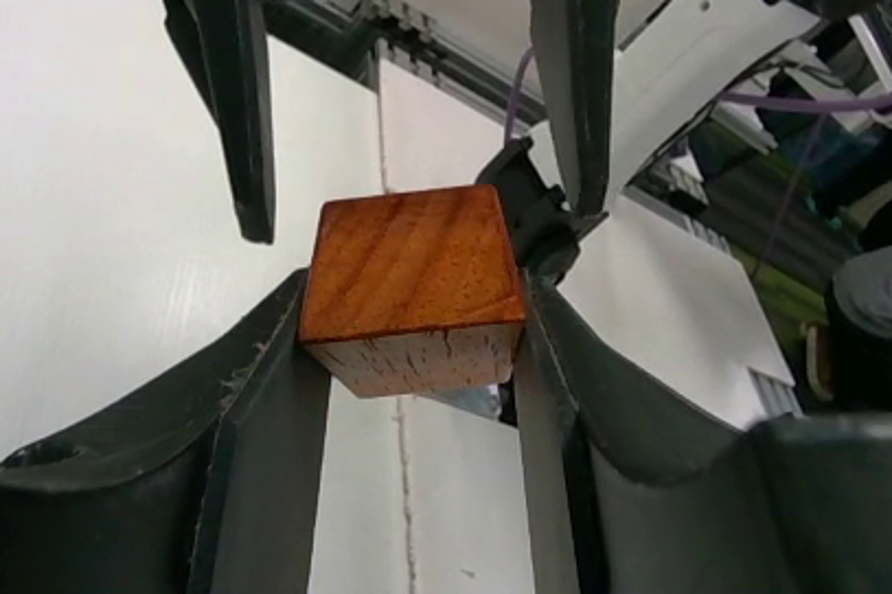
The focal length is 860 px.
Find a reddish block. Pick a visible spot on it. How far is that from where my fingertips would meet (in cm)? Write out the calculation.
Where the fingertips would meet: at (420, 292), depth ≈ 14.9 cm
Reddish block: at (413, 292), depth ≈ 12.5 cm
Forward = object depth − fingertip depth = 12.5 − 14.9 = -2.4 cm
Right of the fingertips ≈ 0.0 cm
Down from the fingertips ≈ -0.3 cm
Straight-line distance = √(forward² + right² + down²) = √((-2.4)² + 0.0² + (-0.3)²) = 2.4 cm
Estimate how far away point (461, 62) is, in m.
1.004
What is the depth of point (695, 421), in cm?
8.2
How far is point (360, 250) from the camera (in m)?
0.134
